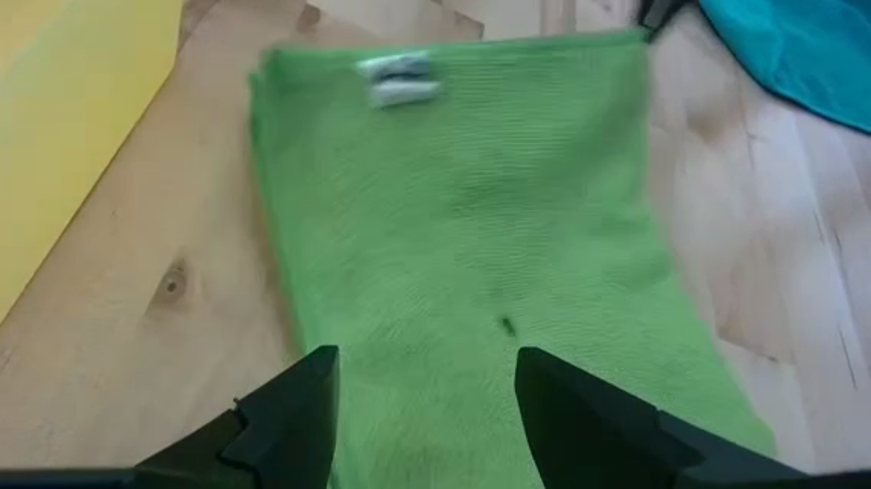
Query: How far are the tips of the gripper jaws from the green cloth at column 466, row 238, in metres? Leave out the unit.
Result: 0.083
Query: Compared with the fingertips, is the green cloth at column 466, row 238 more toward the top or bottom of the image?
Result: top
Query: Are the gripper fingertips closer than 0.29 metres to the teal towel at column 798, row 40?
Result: no
